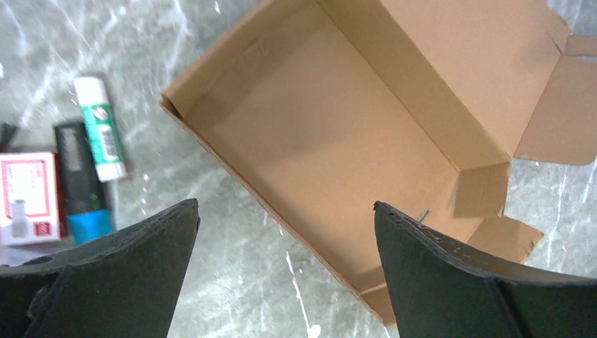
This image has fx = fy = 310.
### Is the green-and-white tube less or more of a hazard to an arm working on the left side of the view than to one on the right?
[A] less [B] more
B

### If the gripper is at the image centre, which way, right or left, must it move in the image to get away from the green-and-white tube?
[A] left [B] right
B

